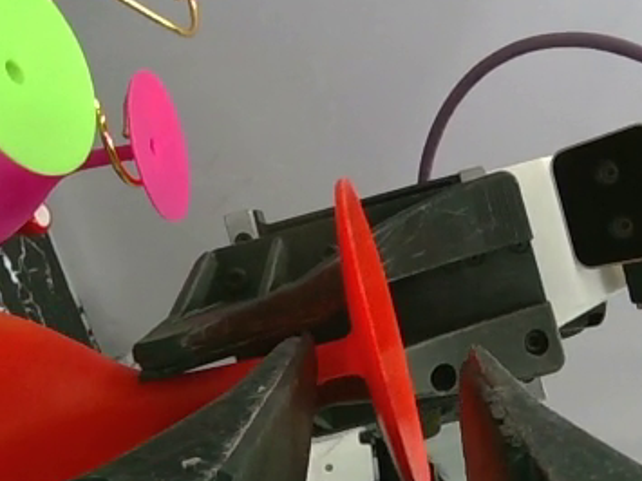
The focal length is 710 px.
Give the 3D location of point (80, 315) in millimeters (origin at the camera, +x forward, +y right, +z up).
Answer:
(838, -273, -86)

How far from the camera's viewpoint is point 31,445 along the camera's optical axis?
14.5 centimetres

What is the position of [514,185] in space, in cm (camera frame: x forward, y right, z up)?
(21.1, 5.9, 1.7)

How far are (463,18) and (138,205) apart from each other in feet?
1.362

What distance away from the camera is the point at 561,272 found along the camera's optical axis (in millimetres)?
233

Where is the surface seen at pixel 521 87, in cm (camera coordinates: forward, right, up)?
(71.3, 20.6, 15.7)

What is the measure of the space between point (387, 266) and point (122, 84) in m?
0.674

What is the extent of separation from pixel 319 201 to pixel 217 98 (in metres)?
0.156

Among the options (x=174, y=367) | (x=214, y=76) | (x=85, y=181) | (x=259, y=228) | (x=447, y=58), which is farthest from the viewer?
(x=85, y=181)

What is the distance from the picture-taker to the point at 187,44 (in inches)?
30.62

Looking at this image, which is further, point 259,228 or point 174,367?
point 259,228

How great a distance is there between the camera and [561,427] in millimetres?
89

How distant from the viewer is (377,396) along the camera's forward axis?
13.4 centimetres

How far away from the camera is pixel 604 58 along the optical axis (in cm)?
68.8

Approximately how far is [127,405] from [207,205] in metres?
0.676

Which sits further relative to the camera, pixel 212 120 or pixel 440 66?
pixel 212 120

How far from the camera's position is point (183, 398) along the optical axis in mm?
152

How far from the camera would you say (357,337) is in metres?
0.135

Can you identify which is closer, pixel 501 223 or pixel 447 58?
pixel 501 223

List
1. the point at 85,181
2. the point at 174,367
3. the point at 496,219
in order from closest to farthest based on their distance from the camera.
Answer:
the point at 174,367, the point at 496,219, the point at 85,181

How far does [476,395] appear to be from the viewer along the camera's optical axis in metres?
0.101

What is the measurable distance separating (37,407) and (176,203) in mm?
232

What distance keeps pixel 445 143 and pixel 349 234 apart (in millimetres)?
629
